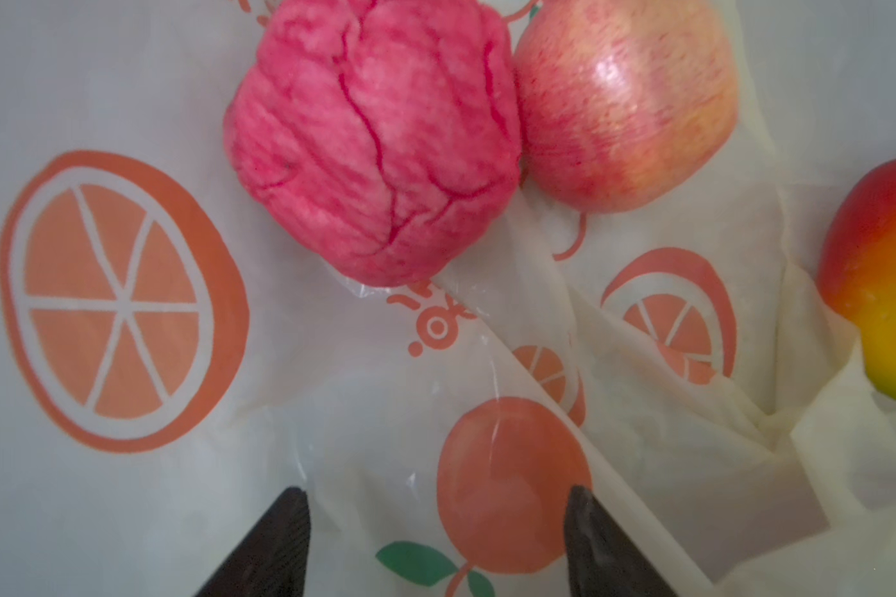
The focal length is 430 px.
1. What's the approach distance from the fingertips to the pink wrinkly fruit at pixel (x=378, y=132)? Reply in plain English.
The along-axis distance from the fingertips to the pink wrinkly fruit at pixel (x=378, y=132) works out to 32 mm.
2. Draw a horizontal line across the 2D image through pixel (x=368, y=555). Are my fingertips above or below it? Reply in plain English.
The fingertips appear above pixel (x=368, y=555) in the 2D image.
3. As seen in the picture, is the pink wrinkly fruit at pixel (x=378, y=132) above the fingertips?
Yes.
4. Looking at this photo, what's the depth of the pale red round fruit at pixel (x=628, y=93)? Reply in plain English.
In this image, the depth of the pale red round fruit at pixel (x=628, y=93) is roughly 114 mm.
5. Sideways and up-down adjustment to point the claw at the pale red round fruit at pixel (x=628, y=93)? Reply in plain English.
The planar move that aligns the end effector with the pale red round fruit at pixel (x=628, y=93) is 51 mm right and 73 mm up.
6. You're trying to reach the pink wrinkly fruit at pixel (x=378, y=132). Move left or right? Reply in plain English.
The side of the gripper that the pink wrinkly fruit at pixel (x=378, y=132) is on is the left.
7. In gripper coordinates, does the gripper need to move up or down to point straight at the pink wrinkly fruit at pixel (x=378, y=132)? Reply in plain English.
For pointing at the pink wrinkly fruit at pixel (x=378, y=132), the required vertical shift in the gripper frame is up.
